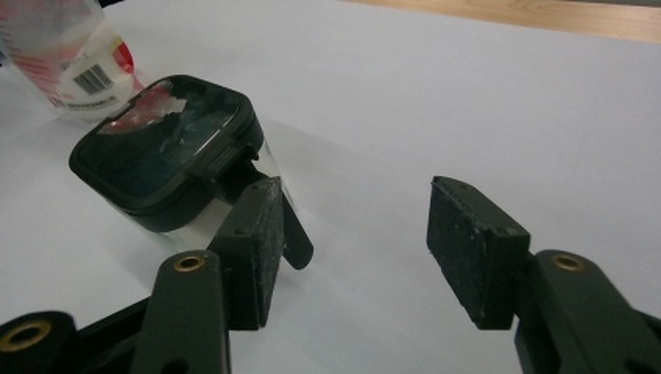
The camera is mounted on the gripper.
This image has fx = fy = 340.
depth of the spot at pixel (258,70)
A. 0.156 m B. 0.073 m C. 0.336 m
C
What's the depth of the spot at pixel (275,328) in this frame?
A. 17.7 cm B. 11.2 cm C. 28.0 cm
A
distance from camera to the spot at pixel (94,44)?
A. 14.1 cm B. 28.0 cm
B
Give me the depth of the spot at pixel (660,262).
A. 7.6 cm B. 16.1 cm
B
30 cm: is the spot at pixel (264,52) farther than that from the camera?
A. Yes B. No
A
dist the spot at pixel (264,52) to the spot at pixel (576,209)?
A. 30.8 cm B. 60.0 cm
A
